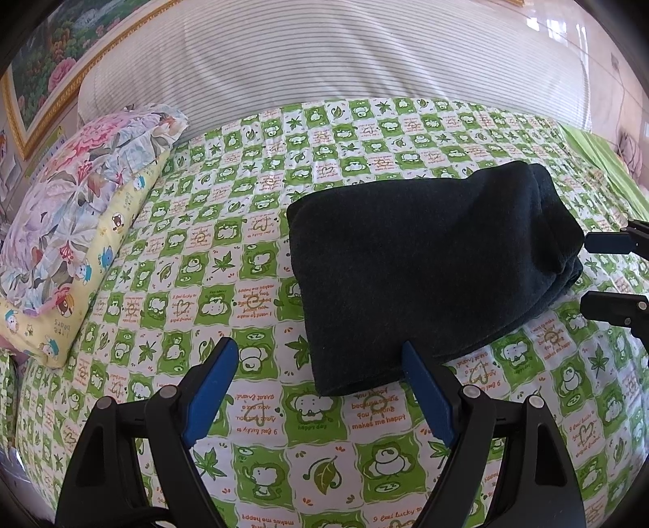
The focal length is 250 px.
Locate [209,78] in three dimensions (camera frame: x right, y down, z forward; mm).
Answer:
(-205, -366, 332)

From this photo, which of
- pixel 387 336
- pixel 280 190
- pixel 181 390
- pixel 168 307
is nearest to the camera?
pixel 181 390

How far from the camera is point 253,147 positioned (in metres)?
0.38

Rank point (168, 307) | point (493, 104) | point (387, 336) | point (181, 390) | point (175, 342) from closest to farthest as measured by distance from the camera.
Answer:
point (181, 390), point (387, 336), point (175, 342), point (168, 307), point (493, 104)

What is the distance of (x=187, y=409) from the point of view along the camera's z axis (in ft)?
0.21

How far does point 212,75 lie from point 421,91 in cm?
40.4

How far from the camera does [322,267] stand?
0.15 metres

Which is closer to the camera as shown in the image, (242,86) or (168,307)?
(168,307)

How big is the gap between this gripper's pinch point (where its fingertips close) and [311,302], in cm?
2.2

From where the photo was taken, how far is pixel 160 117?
323 mm

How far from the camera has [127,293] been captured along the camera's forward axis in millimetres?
242

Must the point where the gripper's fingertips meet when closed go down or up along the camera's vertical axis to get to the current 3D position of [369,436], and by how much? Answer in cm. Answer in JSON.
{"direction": "down", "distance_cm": 6.6}

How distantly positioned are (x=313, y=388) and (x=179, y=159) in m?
0.49

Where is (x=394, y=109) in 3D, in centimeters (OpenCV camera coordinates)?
(13.4, -28.9, 35.7)

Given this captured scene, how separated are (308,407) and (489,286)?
0.14 meters

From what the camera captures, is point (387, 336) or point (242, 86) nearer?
point (387, 336)

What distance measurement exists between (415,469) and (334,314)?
0.11 metres

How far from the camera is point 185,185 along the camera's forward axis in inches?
14.37

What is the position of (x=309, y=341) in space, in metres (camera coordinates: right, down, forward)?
(-0.005, 0.038, 0.137)

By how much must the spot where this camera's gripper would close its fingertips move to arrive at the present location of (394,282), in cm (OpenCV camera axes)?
(4.4, -2.9, 0.9)

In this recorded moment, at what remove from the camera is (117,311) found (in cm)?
22.9

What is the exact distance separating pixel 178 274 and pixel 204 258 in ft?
0.12

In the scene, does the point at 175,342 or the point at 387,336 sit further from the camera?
the point at 175,342

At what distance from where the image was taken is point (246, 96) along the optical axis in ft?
1.22

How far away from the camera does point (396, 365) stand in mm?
119

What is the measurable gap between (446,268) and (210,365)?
139 millimetres

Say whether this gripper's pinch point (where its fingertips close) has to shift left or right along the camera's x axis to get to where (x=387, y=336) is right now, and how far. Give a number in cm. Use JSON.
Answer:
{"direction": "right", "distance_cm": 3.6}
